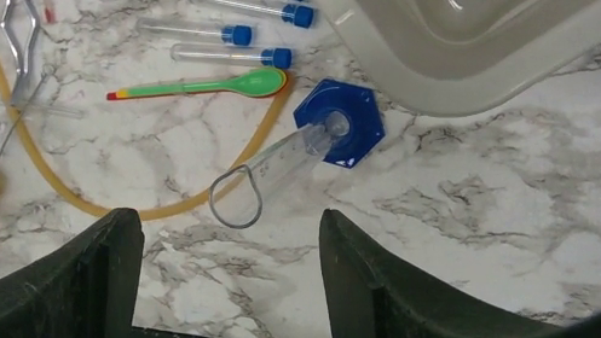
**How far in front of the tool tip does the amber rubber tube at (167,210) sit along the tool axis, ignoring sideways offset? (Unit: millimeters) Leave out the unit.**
139

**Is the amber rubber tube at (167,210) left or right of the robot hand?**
left

